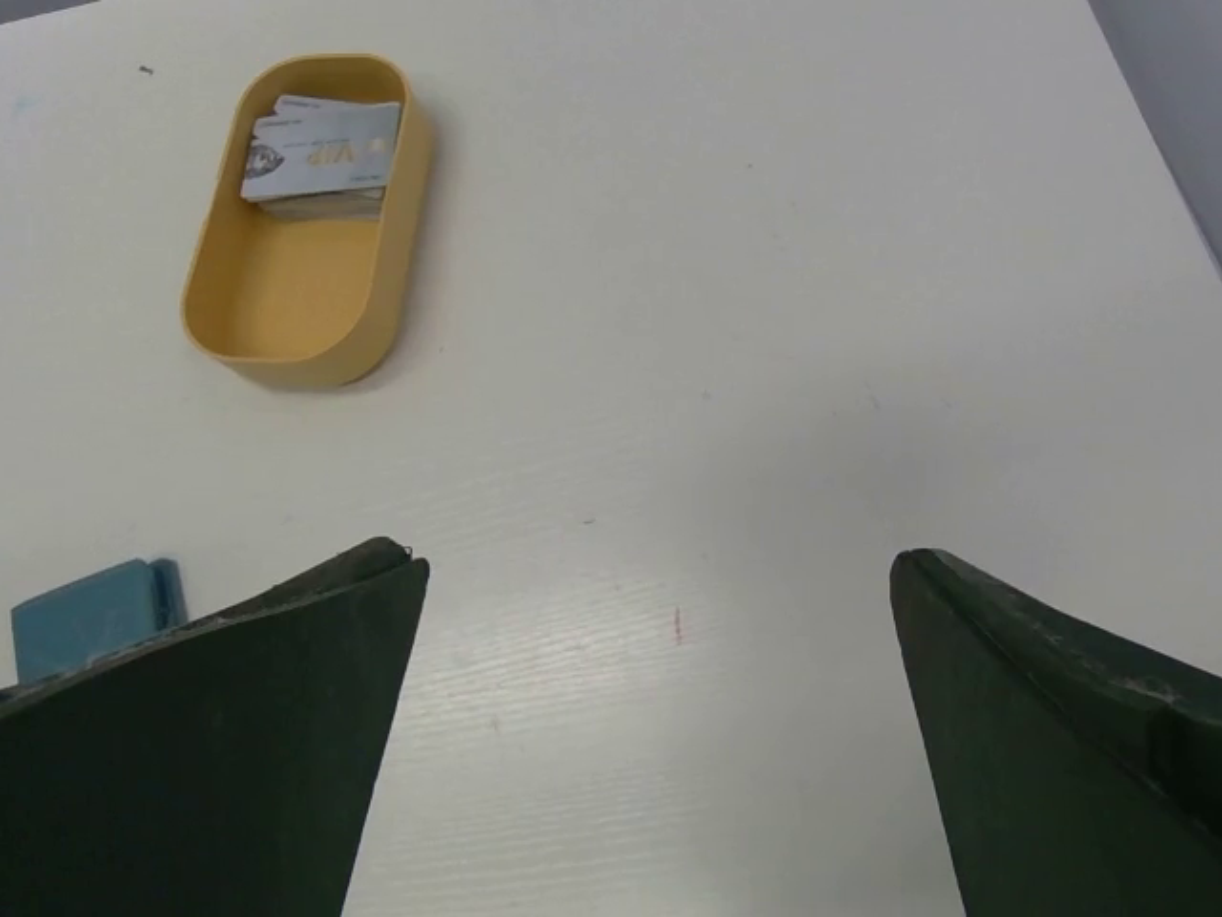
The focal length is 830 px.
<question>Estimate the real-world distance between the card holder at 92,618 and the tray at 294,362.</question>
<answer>Approximately 0.155m</answer>
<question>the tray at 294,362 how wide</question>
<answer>Approximately 0.110m</answer>
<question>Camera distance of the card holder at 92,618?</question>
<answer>Approximately 0.392m</answer>
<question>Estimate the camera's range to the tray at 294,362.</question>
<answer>Approximately 0.404m</answer>
